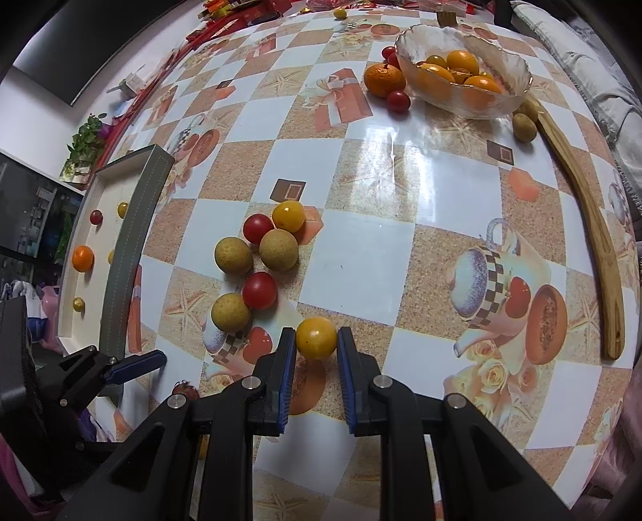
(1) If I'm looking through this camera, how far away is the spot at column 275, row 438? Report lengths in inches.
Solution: 6 in
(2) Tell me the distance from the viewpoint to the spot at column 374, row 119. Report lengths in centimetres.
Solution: 17 cm
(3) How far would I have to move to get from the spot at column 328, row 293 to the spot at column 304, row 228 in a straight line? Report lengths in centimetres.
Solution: 5 cm
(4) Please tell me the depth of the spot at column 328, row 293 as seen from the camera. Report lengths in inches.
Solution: 6 in
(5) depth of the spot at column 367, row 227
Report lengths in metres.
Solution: 0.16 m
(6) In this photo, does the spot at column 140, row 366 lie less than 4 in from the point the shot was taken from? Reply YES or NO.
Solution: NO
